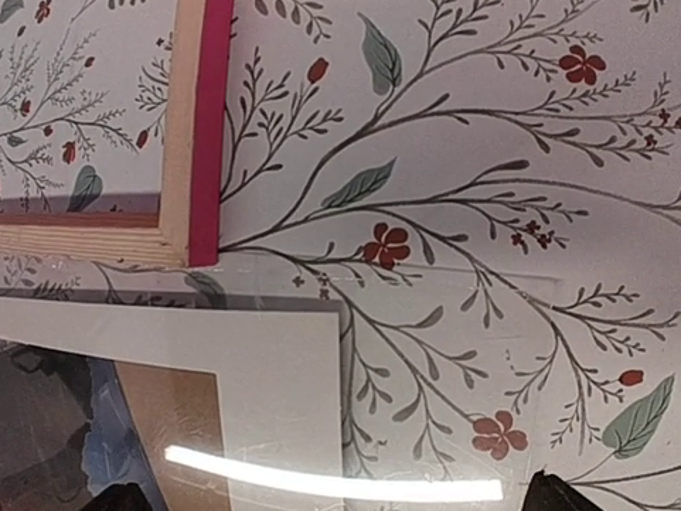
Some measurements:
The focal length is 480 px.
the spot at pixel 382,108 distance from lens (mm) = 160
the spot at pixel 29,388 distance from lens (mm) = 228
the spot at pixel 574,306 distance from lens (mm) = 142
